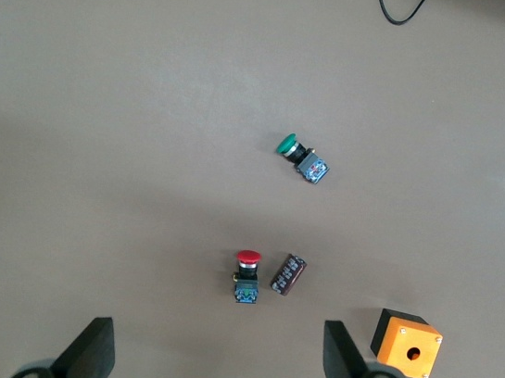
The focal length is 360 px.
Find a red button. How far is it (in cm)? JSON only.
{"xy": [246, 257], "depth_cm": 55.3}
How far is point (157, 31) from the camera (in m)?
0.531
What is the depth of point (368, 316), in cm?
60.0
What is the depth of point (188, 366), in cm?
60.5
